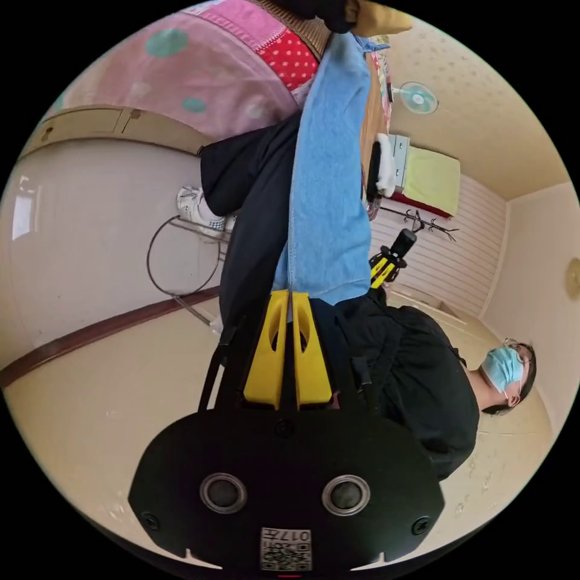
In this picture, how far from the camera is the surface at (x=251, y=394)? Measure in centimetres.
6.1cm
Of the surface at (x=299, y=444) and the surface at (x=413, y=332), which is a longer way from the camera?
The surface at (x=413, y=332)
Need to know the nearer one: the surface at (x=382, y=237) or the surface at (x=409, y=170).
The surface at (x=409, y=170)
